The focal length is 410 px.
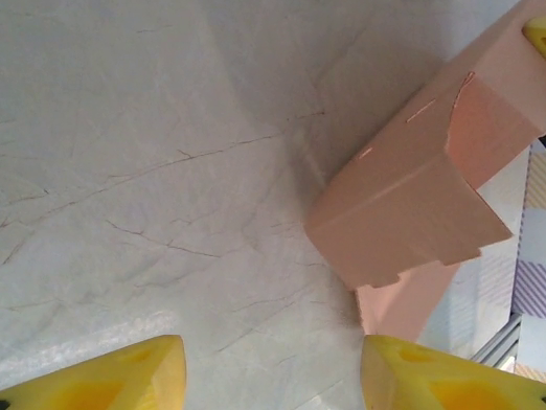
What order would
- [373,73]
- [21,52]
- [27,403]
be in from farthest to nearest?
[373,73], [21,52], [27,403]

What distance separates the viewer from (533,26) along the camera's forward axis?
19.4 cm

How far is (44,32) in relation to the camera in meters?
0.134

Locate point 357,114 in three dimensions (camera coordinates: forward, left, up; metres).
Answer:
(0.267, -0.055, 0.059)

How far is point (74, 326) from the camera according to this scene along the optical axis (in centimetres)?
15.4

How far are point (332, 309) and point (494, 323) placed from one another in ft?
1.328

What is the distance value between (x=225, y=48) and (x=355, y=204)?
3.73 inches

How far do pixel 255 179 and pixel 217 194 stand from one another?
0.084 ft

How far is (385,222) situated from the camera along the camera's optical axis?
0.190 metres

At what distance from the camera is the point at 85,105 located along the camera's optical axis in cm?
14.6

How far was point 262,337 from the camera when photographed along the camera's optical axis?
230 millimetres

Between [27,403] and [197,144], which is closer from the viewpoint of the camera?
[27,403]

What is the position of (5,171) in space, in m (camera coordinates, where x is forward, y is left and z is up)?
(0.131, 0.087, 0.011)

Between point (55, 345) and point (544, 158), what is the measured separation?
2.335 ft

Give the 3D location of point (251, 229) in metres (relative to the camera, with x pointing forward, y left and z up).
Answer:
(0.213, 0.011, -0.013)

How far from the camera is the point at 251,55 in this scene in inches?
7.80

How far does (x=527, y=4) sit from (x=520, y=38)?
0.120 feet

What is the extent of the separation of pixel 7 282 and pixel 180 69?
10.3 centimetres

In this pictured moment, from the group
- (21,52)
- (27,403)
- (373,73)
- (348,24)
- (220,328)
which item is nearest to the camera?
(27,403)

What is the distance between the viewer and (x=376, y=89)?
0.919 feet

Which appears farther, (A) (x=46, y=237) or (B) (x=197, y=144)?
(B) (x=197, y=144)

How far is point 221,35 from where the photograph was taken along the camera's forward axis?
0.184 m

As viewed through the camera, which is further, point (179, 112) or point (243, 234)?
point (243, 234)
